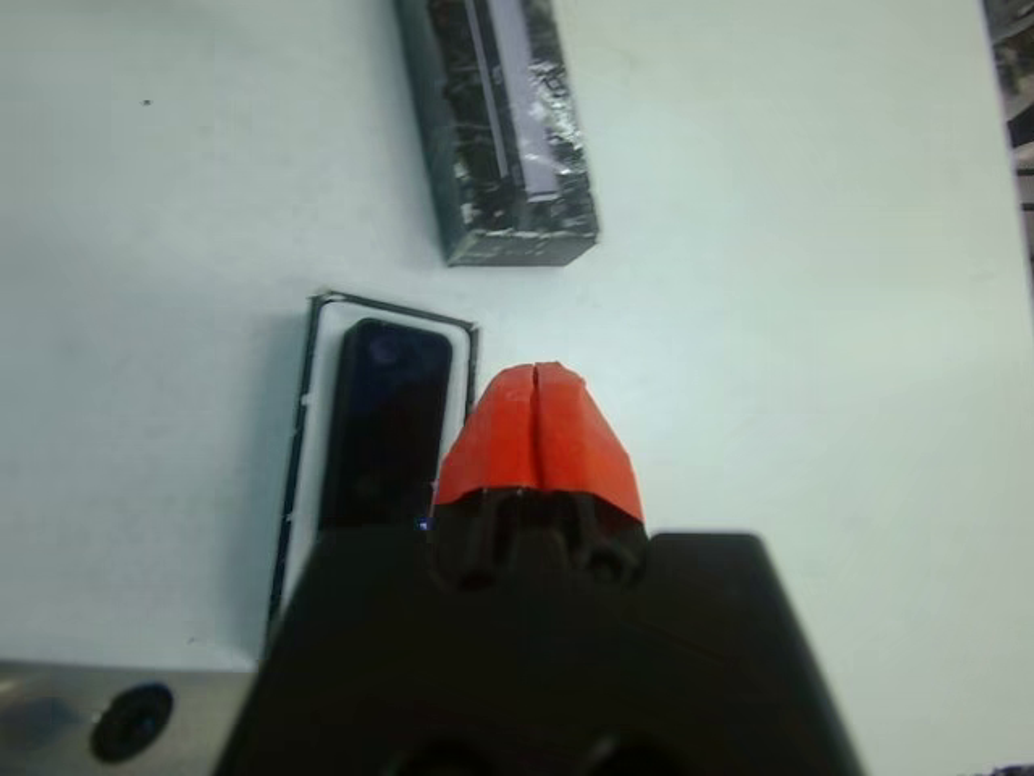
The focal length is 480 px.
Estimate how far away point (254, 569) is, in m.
0.14
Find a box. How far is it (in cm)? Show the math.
Pixel: (501, 133)
Opposite edges: (424, 143), (574, 115)
Size in pixels = sqrt((574 - 424)^2 + (143 - 115)^2) = 153 px
Real size: about 5.7 cm
Distance = focal length * real size / size in pixels = 480 * 5.7 / 153 = 17.9 cm
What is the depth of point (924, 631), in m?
0.29
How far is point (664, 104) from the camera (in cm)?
24.4
